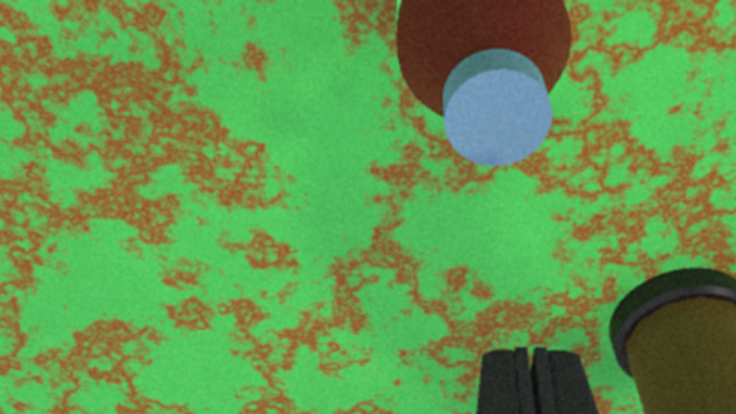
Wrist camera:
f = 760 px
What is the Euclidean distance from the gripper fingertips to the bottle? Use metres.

0.098 meters

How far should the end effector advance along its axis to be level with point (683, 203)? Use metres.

0.254 meters

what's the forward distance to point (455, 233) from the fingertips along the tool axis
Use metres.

0.248 meters

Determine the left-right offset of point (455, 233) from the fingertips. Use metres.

left 0.005 meters

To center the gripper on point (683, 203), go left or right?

right

